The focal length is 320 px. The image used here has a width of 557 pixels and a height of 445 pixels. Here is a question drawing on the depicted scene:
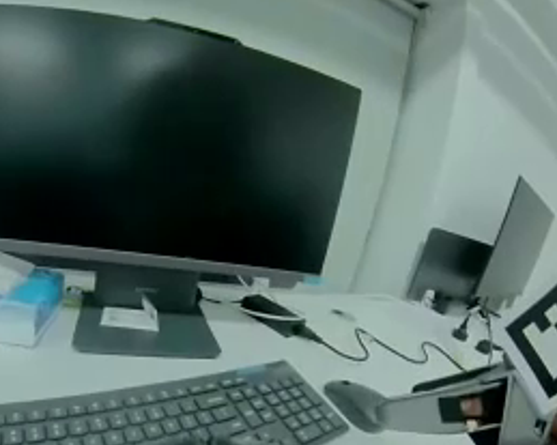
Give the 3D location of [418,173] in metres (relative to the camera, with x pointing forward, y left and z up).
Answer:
(1.100, -0.465, 0.170)

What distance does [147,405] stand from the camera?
0.27 m

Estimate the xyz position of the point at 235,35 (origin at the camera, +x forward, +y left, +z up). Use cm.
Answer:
(88.5, 10.1, 53.4)

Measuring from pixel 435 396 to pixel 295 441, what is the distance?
0.16 metres

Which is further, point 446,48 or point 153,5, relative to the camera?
point 446,48

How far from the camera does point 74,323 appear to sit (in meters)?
0.40

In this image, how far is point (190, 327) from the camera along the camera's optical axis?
48.2 centimetres

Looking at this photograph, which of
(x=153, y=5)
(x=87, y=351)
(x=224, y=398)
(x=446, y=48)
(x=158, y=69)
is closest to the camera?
(x=224, y=398)

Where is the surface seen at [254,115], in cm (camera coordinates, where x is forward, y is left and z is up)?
(45.1, 2.9, 14.9)

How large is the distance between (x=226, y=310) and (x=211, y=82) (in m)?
0.40

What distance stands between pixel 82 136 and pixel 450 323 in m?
1.04

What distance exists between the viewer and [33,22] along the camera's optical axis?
0.31 m

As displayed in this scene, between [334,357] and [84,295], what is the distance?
1.464ft

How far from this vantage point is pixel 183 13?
81.2 centimetres

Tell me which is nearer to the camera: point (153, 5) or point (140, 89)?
point (140, 89)

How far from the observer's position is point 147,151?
394mm

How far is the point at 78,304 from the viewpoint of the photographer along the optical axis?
0.46 meters

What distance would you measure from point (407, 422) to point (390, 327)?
0.57m

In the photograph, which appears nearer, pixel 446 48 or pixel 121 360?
pixel 121 360

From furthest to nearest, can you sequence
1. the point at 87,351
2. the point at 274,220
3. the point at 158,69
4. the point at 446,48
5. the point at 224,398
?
the point at 446,48, the point at 274,220, the point at 158,69, the point at 87,351, the point at 224,398

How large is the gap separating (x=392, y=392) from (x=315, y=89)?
475mm

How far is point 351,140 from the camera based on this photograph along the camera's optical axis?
0.53 m

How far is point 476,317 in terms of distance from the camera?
1106 mm
